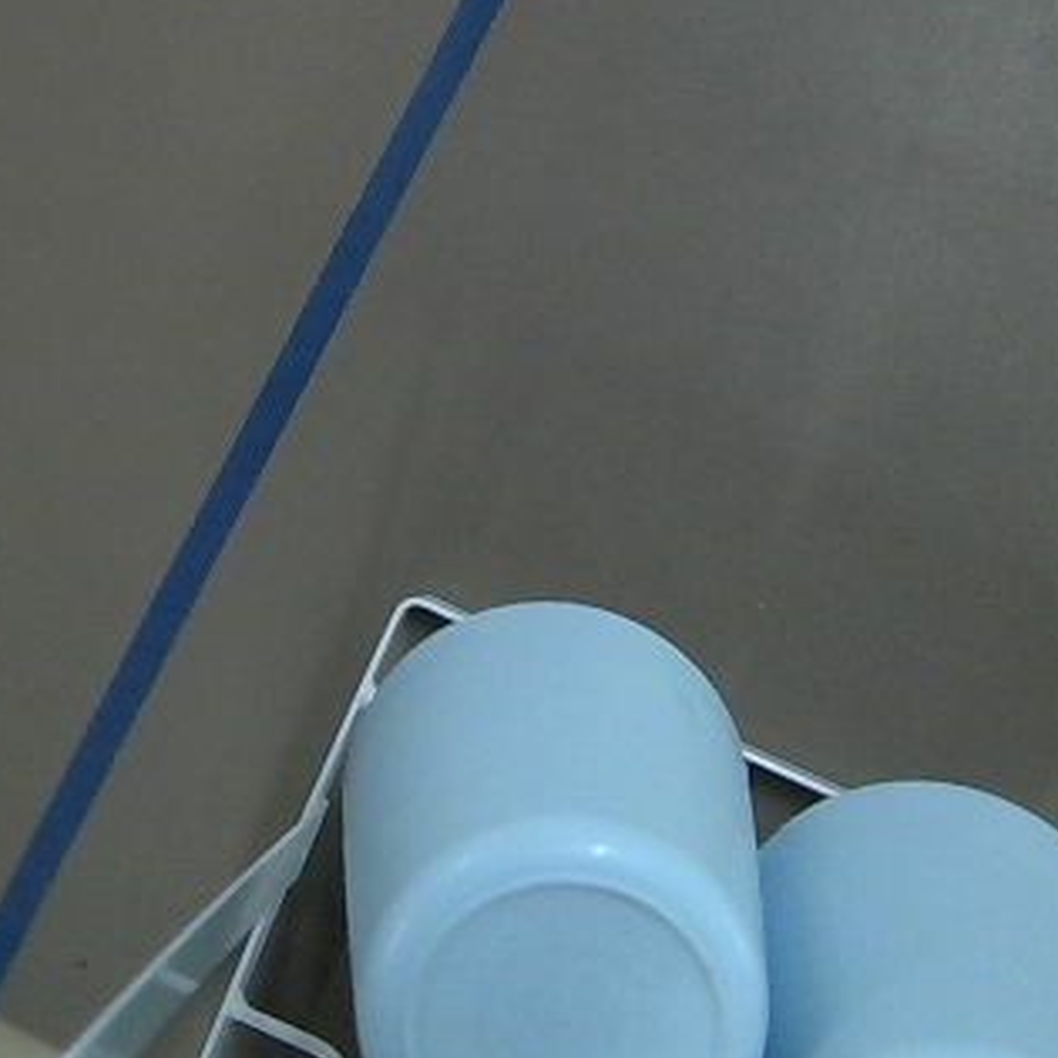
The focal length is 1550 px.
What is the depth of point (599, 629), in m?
0.267
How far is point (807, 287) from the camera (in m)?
0.379
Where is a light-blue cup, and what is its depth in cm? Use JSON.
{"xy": [545, 801], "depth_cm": 21.7}
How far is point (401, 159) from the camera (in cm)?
39.3
